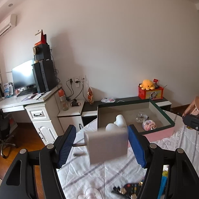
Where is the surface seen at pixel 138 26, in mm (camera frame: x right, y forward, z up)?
(542, 1042, 1010)

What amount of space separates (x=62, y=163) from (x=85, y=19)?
1.480 metres

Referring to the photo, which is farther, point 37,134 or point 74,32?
point 37,134

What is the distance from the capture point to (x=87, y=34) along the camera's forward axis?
3.600ft

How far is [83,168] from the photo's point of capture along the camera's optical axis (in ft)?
0.766

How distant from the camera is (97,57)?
3.979ft

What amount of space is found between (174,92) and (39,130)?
2.115 m

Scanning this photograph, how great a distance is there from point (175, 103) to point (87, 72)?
1662 millimetres

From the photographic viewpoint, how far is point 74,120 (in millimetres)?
1120

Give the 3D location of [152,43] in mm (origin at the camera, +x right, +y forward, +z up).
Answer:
(760, 1125, 798)

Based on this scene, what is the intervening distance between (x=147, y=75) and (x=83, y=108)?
1.011 m

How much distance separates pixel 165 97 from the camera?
1.428 metres

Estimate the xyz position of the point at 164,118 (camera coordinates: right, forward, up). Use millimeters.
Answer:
(263, 340, -77)

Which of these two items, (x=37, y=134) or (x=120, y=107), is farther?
(x=37, y=134)

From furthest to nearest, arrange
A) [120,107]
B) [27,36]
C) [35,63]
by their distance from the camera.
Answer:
[27,36]
[35,63]
[120,107]

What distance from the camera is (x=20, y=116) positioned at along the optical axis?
62.30 inches

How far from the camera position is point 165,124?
12.74 inches

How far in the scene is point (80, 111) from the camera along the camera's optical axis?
112.6cm

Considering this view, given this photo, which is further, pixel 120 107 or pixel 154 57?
pixel 154 57

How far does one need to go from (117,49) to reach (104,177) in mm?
1315

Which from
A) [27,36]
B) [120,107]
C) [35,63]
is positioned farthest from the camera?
[27,36]

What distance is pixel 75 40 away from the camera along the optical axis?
3.689 feet

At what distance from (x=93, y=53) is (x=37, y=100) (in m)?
0.871
